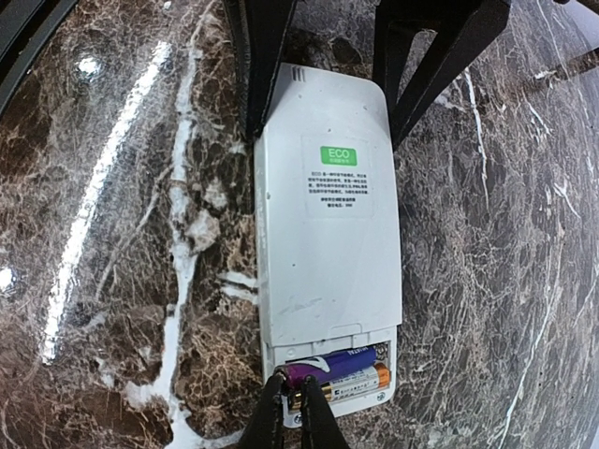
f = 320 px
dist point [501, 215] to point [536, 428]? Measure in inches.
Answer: around 8.0 in
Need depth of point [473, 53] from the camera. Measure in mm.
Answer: around 95 mm
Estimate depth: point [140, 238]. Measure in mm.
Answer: around 104 mm
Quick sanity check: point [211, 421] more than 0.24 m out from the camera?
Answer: no
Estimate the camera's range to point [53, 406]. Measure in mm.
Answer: around 84 mm
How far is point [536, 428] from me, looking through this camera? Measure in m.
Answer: around 0.183 m
